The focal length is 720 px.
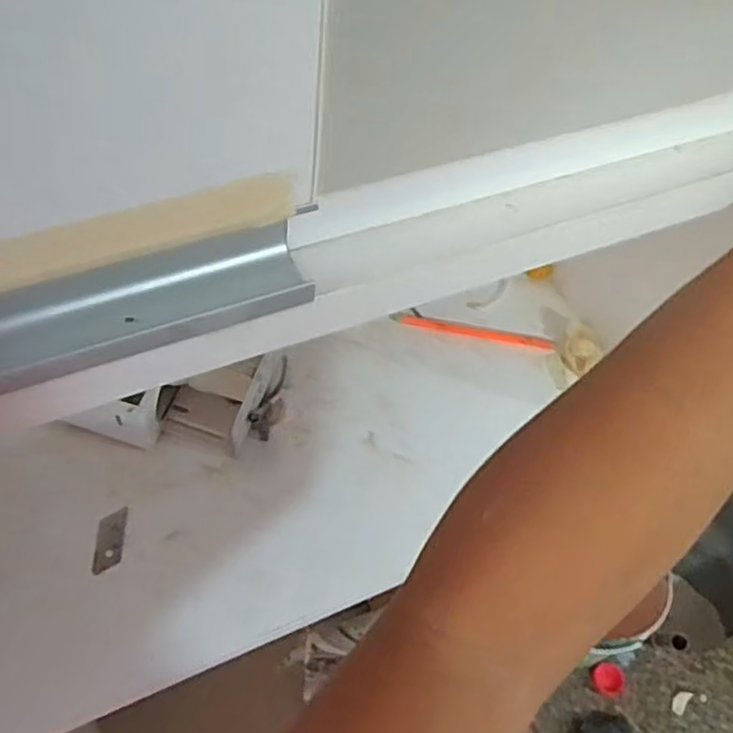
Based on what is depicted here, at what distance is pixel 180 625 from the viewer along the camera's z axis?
48.6 centimetres

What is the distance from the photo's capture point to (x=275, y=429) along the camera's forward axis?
557 millimetres

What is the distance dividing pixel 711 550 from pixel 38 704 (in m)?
1.330

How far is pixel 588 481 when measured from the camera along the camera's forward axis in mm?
262

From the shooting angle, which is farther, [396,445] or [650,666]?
[650,666]

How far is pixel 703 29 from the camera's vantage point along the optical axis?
27.7cm

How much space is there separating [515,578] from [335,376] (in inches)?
13.17

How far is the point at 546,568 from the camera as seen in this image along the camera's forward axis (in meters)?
0.271

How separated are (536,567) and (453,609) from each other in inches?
1.37

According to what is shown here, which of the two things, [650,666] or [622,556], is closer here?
[622,556]

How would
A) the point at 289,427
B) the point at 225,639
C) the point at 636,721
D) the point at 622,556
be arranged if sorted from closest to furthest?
the point at 622,556
the point at 225,639
the point at 289,427
the point at 636,721

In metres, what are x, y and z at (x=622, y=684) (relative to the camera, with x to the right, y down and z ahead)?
(0.373, 0.463, 1.080)

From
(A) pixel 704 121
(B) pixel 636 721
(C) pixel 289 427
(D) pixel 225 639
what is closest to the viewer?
(A) pixel 704 121

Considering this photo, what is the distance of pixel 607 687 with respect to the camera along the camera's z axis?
1075mm

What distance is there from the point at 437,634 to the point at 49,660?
0.313 m

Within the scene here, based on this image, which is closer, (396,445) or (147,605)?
(147,605)

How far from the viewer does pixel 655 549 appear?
27.3 centimetres

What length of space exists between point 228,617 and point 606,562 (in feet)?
0.977

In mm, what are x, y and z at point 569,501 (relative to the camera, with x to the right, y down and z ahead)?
(73, 49, 263)

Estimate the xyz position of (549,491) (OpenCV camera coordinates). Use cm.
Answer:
(6.6, 4.5, 26.5)

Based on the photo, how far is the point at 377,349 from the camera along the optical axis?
60.6cm

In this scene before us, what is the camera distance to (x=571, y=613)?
10.95 inches

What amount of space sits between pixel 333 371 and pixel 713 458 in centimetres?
36.4
